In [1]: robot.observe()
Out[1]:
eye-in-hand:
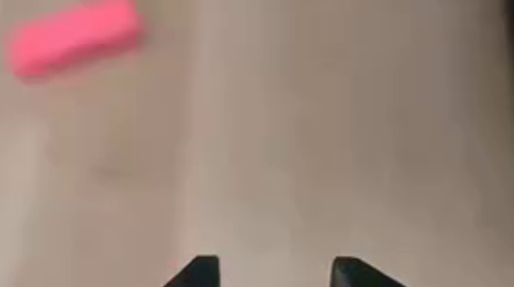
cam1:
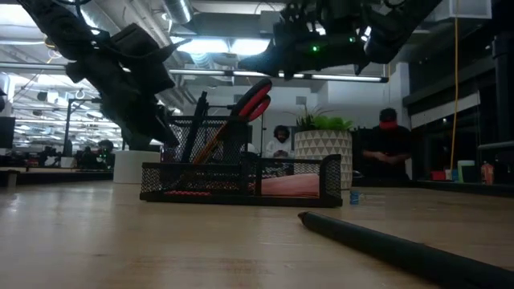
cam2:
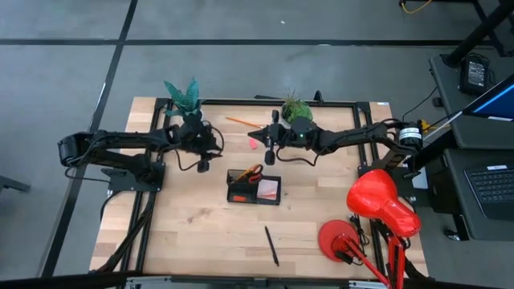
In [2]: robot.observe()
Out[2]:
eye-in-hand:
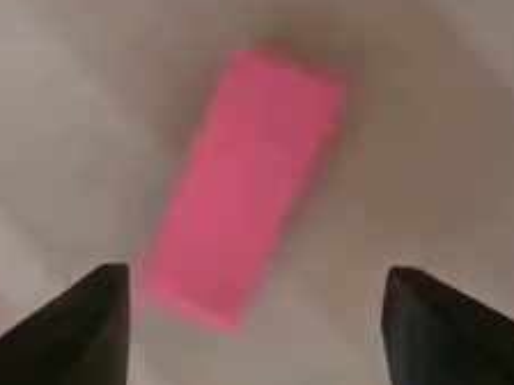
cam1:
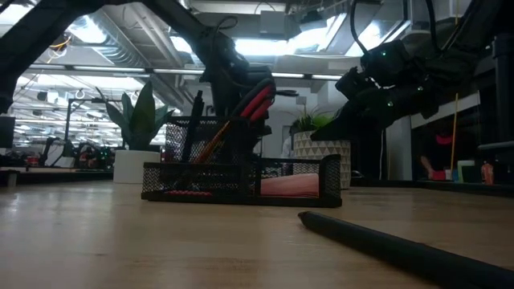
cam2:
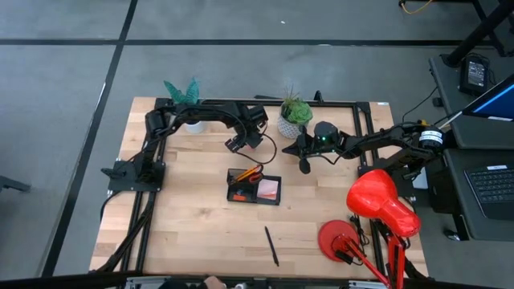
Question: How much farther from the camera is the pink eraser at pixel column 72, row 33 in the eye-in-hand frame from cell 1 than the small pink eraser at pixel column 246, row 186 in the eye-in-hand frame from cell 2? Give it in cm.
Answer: 10.6cm

